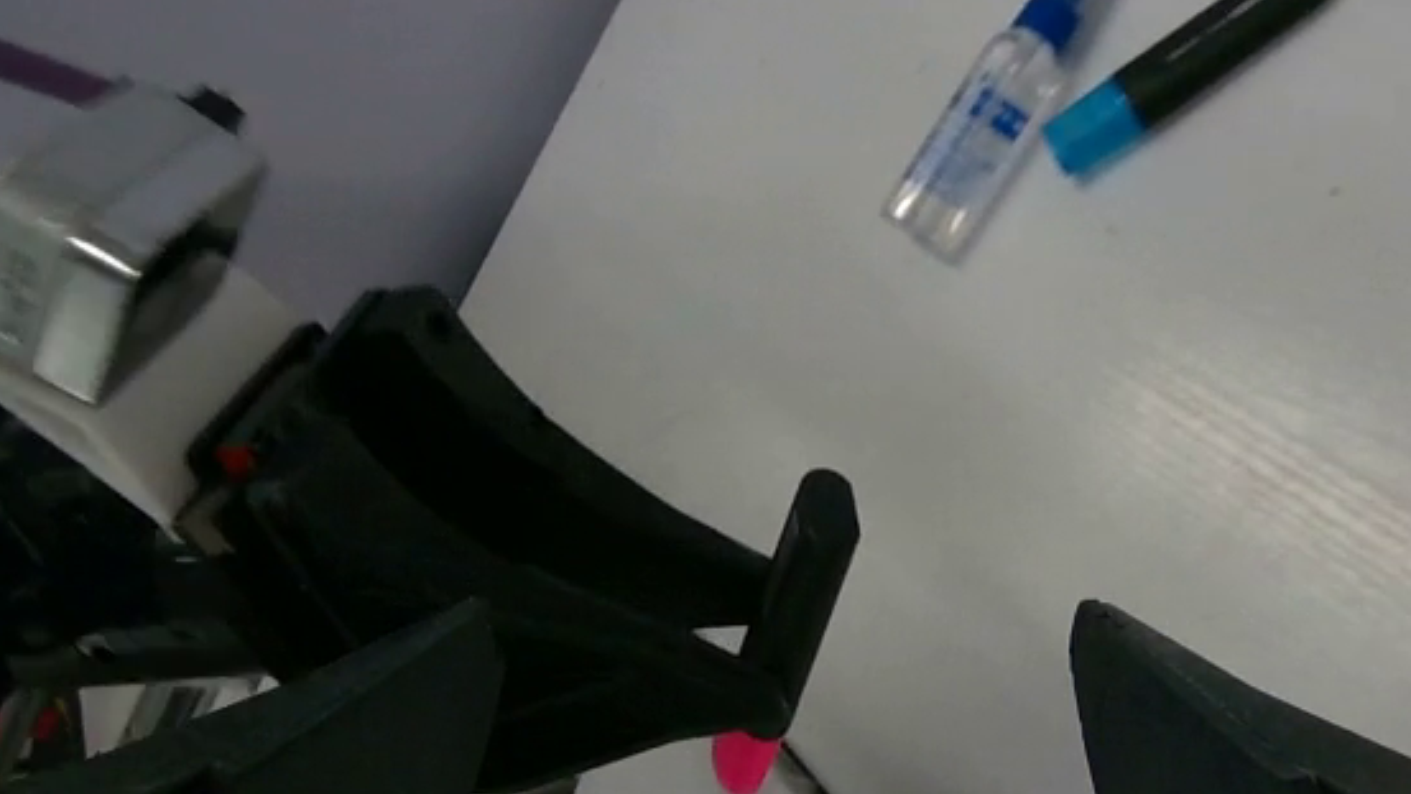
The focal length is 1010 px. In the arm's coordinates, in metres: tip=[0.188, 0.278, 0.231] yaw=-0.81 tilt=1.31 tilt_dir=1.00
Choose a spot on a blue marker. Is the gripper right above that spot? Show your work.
Blue marker: pixel (1159, 82)
Going straight down, the gripper lands at: (1266, 744)
Gap right in the image ≈ 0.003 m
Gap up in the image ≈ 0.231 m
Image right, in the arm's axes = (cos(yaw), sin(yaw)) = (cos(-0.81), sin(-0.81)) = (0.689, -0.724)
Image up, in the arm's axes = (-sin(yaw), cos(yaw)) = (0.724, 0.689)
Move = gap right × image right + gap up × image up = 0.003 × (0.689, -0.724) + 0.231 × (0.724, 0.689) = (0.169, 0.157) m
Target = tip + move = (0.188, 0.278) + (0.169, 0.157) = (0.357, 0.435) m
Length of the move = √(0.169² + 0.157²) = 0.231 m
Lined up (within 0.02 m)? 0.231 ≥ 0.02, so no
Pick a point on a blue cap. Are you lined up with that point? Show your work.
Blue cap: pixel (1049, 16)
Going straight down, the gripper lands at: (1266, 744)
Gap right in the image ≈ -0.032 m
Gap up in the image ≈ 0.276 m
Image right, in the arm's axes = (cos(yaw), sin(yaw)) = (cos(-0.81), sin(-0.81)) = (0.689, -0.724)
Image up, in the arm's axes = (-sin(yaw), cos(yaw)) = (0.724, 0.689)
Move = gap right × image right + gap up × image up = -0.032 × (0.689, -0.724) + 0.276 × (0.724, 0.689) = (0.178, 0.213) m
Target = tip + move = (0.188, 0.278) + (0.178, 0.213) = (0.366, 0.491) m
Length of the move = √(0.178² + 0.213²) = 0.278 m
Lined up (within 0.02 m)? 0.278 ≥ 0.02, so no
